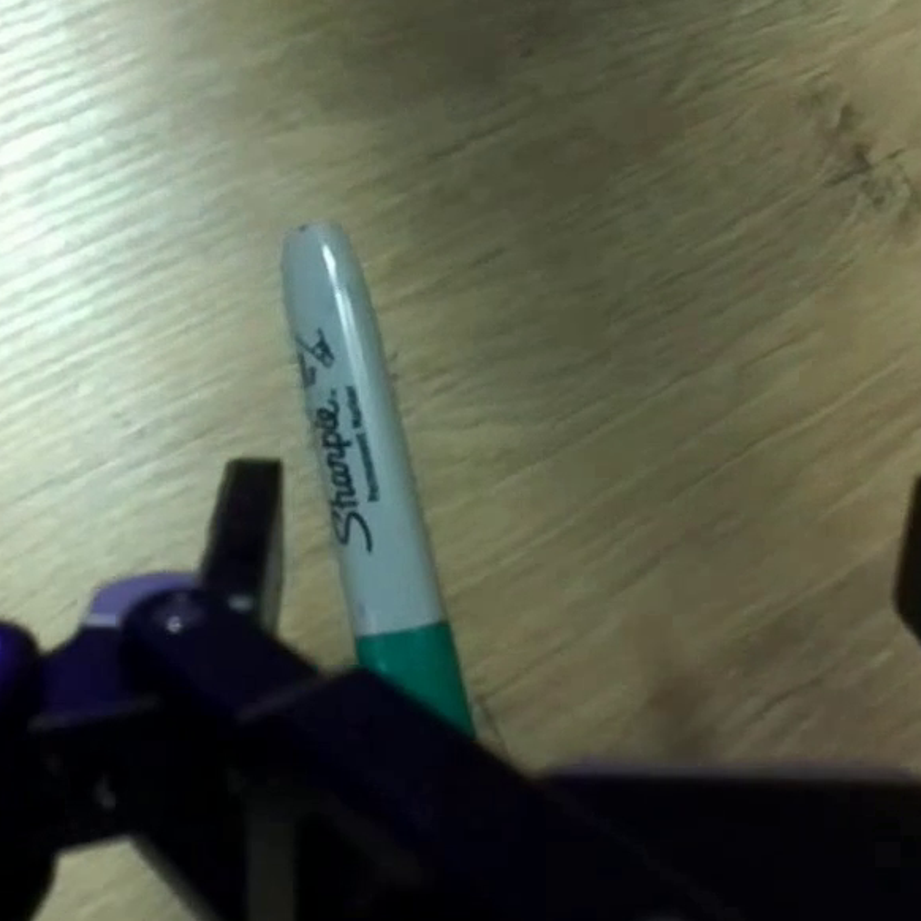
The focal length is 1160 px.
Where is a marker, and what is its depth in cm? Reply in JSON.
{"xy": [360, 461], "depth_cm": 24.7}
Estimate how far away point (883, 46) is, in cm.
29.5
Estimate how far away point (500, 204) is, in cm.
27.7
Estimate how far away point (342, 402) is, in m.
0.250
